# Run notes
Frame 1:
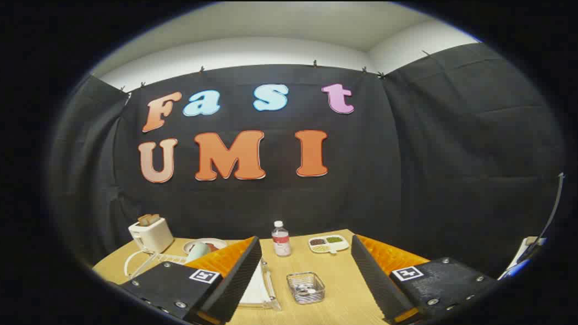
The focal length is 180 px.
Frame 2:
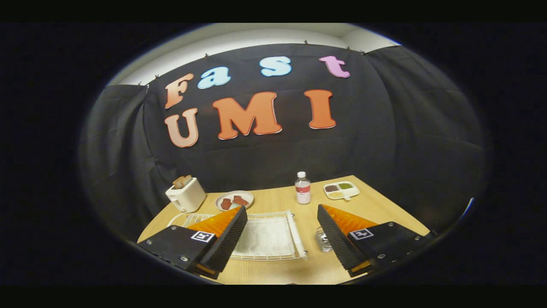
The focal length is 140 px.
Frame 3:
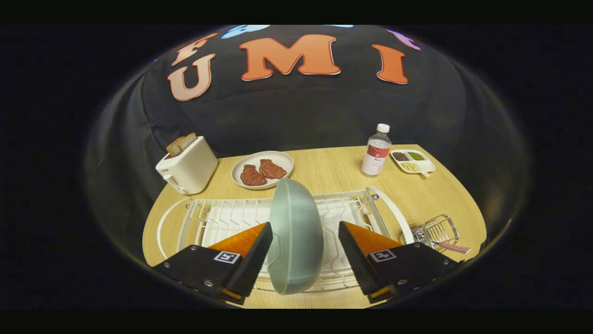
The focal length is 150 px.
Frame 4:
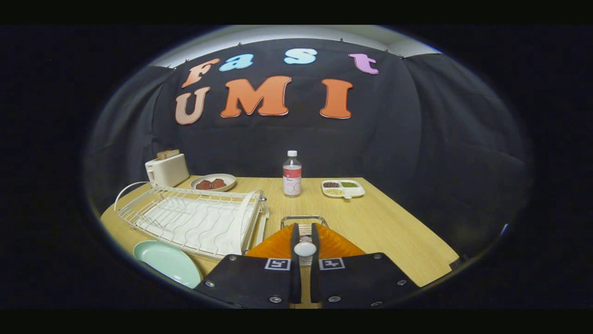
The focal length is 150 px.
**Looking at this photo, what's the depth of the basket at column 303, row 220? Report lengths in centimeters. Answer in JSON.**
{"value_cm": 36.3}

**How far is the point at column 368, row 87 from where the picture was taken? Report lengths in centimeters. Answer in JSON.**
{"value_cm": 59.6}

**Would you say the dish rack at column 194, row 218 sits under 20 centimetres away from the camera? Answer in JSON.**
{"value": false}

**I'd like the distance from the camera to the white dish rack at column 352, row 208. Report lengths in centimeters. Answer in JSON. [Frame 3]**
{"value_cm": 31.9}

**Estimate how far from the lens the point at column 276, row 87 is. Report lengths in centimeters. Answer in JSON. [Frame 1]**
{"value_cm": 88.1}

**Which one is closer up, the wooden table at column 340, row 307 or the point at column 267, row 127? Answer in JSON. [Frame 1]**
{"value": "wooden table at column 340, row 307"}

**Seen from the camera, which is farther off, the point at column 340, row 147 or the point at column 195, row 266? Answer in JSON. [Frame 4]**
{"value": "point at column 340, row 147"}

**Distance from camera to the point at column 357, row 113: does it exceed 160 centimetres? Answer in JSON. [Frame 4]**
{"value": false}

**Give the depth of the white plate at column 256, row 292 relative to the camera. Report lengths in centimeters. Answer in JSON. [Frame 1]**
{"value_cm": 35.2}

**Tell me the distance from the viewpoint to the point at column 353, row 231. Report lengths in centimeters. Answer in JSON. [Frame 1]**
{"value_cm": 86.3}

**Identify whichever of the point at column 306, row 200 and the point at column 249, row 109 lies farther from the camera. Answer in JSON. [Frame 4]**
{"value": "point at column 249, row 109"}

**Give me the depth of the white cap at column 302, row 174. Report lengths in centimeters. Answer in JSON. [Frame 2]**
{"value_cm": 52.2}

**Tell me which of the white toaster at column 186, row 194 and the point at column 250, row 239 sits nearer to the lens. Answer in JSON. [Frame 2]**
{"value": "point at column 250, row 239"}

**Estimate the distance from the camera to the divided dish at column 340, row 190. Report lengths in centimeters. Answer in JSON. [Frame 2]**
{"value_cm": 60.3}

